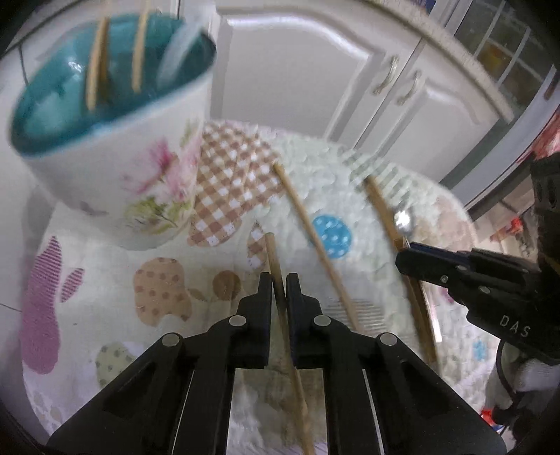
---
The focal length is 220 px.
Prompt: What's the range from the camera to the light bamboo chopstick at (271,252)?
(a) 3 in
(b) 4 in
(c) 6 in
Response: c

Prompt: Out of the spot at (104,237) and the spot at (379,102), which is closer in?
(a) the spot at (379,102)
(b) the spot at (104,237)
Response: b

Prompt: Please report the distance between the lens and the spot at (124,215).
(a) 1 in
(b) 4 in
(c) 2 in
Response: b

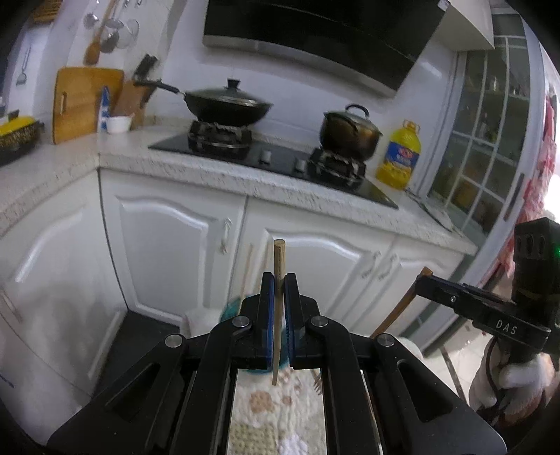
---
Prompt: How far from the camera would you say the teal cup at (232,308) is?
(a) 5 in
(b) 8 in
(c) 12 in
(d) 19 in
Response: c

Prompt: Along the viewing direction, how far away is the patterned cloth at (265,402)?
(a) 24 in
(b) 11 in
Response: b

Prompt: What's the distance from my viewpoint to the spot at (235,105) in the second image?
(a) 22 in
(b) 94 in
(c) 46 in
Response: a

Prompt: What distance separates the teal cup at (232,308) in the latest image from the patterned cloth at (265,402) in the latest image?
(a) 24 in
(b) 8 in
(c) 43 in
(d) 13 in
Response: b

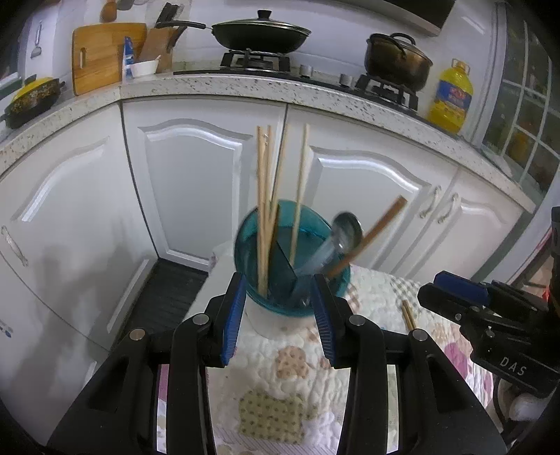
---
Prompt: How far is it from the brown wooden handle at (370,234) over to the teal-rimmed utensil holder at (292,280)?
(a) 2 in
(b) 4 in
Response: b

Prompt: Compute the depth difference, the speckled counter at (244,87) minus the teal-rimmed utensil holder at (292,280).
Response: 4 in

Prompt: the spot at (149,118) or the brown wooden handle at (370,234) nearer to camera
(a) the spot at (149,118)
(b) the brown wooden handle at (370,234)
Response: b

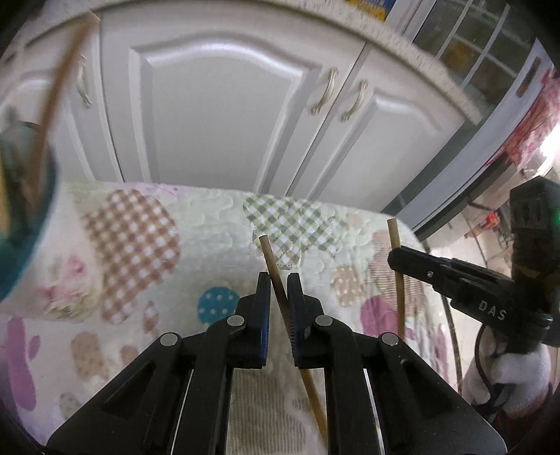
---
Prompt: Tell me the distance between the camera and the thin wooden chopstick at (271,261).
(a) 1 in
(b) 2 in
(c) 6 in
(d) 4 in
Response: c

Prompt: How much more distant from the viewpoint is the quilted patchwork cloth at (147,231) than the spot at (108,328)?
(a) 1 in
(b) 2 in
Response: b

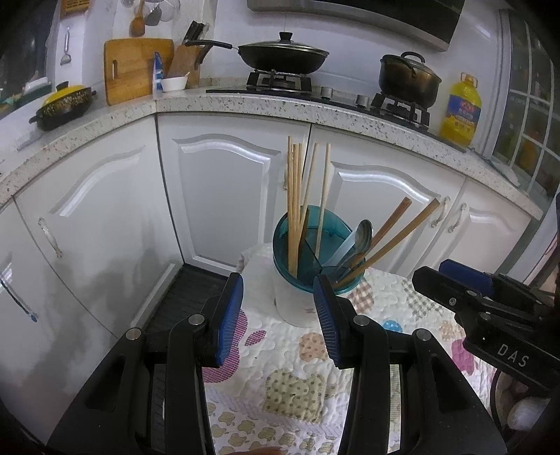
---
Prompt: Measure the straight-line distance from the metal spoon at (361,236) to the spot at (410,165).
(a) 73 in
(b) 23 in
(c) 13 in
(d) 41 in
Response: c

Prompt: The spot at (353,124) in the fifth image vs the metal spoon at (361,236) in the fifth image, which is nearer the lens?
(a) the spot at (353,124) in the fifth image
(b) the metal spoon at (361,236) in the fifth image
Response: b

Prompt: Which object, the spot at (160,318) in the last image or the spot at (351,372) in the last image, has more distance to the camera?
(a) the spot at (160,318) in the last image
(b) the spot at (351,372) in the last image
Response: a

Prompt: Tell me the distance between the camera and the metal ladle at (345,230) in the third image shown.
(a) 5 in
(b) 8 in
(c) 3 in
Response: b

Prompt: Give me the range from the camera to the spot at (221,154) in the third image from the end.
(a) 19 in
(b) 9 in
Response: a

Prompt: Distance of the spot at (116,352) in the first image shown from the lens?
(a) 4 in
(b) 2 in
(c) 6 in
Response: a

